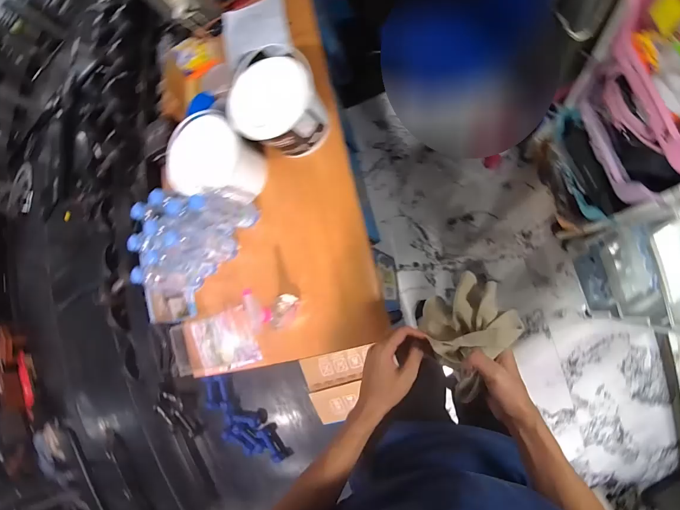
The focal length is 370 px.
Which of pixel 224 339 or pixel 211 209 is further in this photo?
pixel 224 339

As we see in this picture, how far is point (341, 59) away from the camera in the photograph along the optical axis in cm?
176.5

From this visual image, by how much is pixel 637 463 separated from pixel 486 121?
80.11 inches

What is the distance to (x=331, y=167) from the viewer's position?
89.3cm

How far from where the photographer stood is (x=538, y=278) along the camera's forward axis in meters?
1.438

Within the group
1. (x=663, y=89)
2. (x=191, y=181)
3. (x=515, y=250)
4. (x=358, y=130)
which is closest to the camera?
(x=663, y=89)

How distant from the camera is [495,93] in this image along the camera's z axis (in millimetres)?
1431

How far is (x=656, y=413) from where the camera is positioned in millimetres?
1235

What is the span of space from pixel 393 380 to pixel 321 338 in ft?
1.339

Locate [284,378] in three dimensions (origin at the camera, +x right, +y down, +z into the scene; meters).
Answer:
(-0.306, 0.648, 1.851)

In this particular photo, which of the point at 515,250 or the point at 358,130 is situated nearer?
the point at 515,250

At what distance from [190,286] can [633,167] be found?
1232 mm

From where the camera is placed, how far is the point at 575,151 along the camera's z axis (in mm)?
912

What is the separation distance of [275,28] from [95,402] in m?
3.039

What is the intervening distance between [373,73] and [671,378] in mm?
2295

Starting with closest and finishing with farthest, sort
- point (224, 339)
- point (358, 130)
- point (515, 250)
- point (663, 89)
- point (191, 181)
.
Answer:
point (663, 89)
point (191, 181)
point (224, 339)
point (515, 250)
point (358, 130)

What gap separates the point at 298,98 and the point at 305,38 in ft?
1.421

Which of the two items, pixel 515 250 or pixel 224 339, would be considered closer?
pixel 224 339

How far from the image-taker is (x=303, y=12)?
1.020m

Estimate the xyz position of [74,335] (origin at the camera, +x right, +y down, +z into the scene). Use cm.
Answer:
(-222.3, 66.1, 237.6)

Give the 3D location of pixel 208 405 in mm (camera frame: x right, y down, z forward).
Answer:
(-789, 859, 1901)

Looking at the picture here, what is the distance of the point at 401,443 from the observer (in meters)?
0.560

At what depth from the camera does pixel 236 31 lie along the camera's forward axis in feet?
3.538
